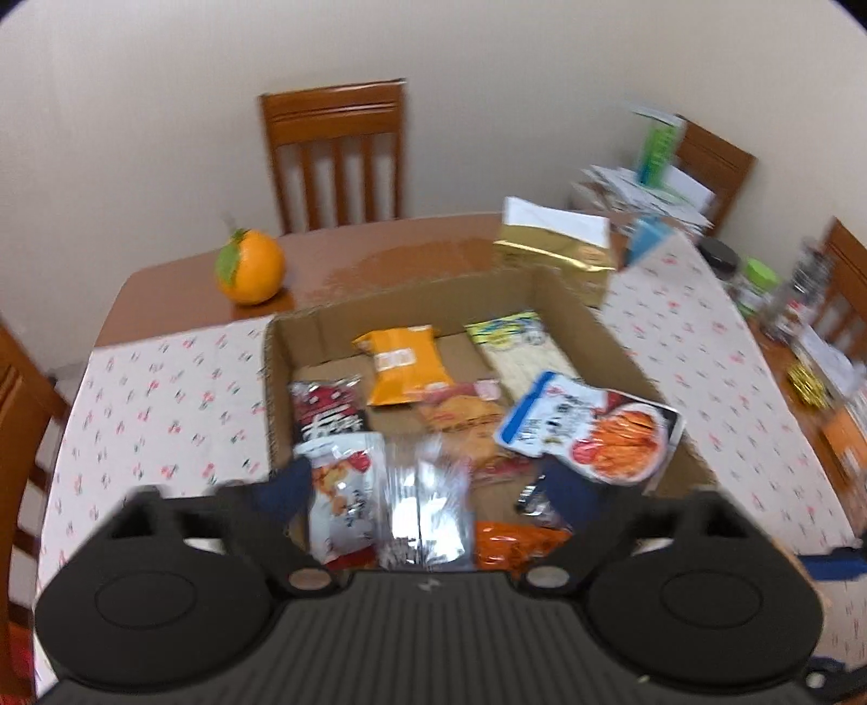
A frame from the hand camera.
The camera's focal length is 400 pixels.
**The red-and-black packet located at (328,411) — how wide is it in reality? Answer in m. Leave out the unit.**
0.050

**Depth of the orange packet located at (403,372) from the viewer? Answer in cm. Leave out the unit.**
30.0

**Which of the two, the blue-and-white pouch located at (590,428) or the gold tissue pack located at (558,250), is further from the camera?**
gold tissue pack

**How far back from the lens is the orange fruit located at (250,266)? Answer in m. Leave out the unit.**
0.372

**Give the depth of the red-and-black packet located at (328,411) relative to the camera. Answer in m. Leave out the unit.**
0.280

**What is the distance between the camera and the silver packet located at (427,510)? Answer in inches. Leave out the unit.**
8.5

